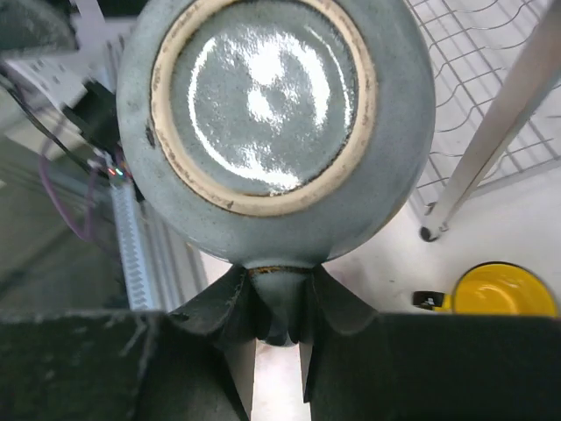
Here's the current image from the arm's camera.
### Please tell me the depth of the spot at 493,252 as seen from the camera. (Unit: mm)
About 407 millimetres

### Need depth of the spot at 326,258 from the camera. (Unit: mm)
About 104 millimetres

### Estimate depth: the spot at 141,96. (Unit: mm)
About 88 millimetres

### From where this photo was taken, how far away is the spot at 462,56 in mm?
About 498 millimetres

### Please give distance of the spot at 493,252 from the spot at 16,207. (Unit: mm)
About 1033 millimetres

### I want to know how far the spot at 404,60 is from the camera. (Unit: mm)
About 88 millimetres

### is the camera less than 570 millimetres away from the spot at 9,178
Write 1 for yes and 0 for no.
0

